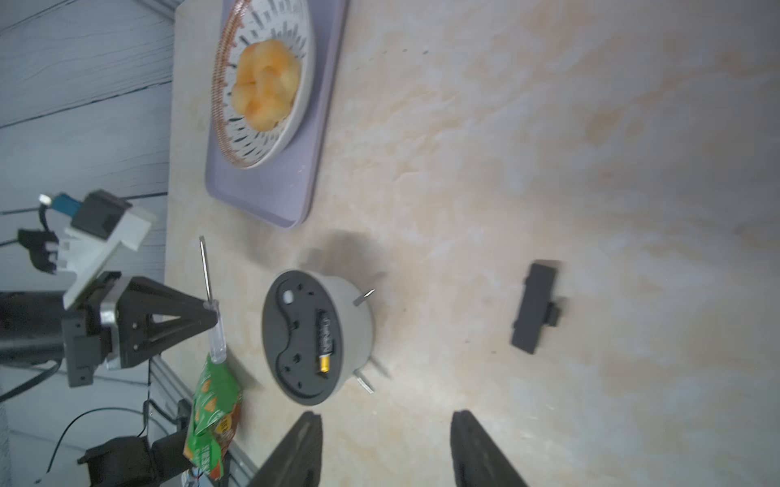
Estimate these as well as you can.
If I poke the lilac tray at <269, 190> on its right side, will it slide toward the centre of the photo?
no
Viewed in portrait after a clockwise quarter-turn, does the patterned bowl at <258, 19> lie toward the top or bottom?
top
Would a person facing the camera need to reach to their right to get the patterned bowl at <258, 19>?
yes
